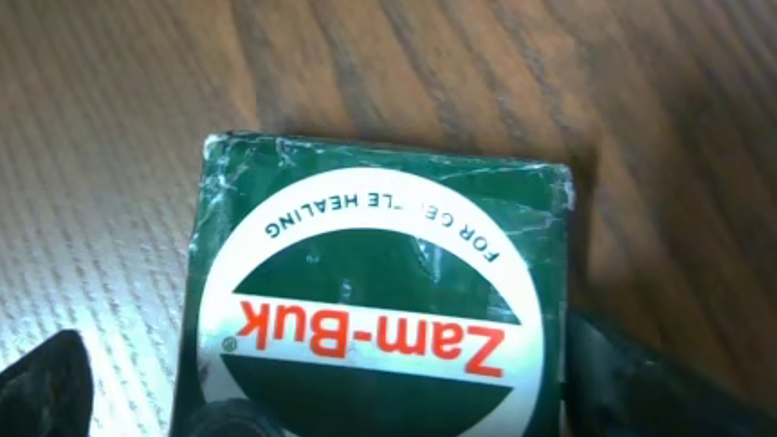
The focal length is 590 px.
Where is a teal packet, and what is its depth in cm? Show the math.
Position in the image: (372, 358)
Endpoints: (184, 309), (560, 328)
Apparent span = sqrt((560 - 184)^2 + (328 - 309)^2) = 376 px
Real span: about 6.0 cm
Distance = focal length * real span / apparent span = 590 * 6.0 / 376 = 9.4 cm
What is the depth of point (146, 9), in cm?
13.5
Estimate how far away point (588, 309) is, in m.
0.117
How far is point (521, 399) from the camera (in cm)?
9.0
